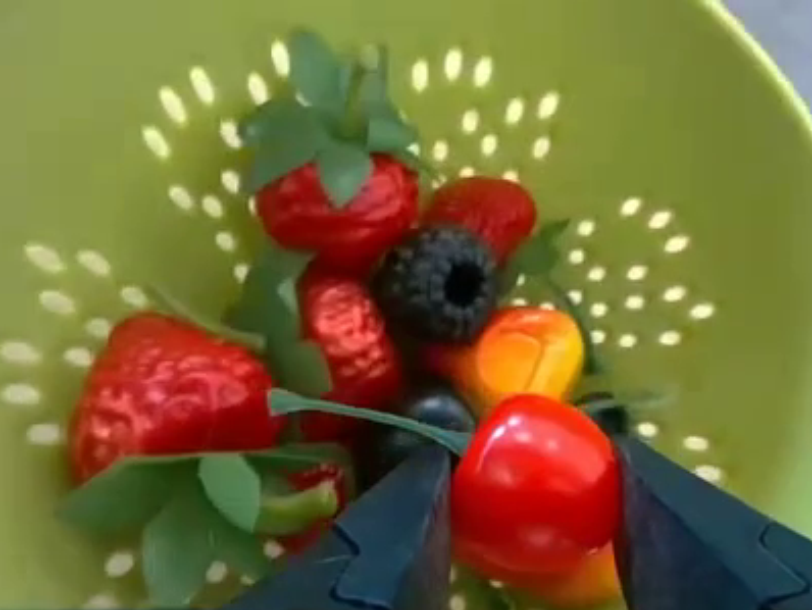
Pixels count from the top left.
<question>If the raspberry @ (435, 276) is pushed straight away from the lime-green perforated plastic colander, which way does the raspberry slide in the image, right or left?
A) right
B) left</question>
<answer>A</answer>
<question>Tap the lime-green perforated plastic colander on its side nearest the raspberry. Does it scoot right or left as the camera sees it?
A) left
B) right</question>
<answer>A</answer>
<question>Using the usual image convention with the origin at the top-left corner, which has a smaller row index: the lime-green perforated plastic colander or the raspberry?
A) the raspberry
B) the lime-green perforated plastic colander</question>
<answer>B</answer>
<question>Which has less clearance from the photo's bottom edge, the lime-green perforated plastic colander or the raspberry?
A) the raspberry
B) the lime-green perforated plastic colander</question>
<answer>A</answer>
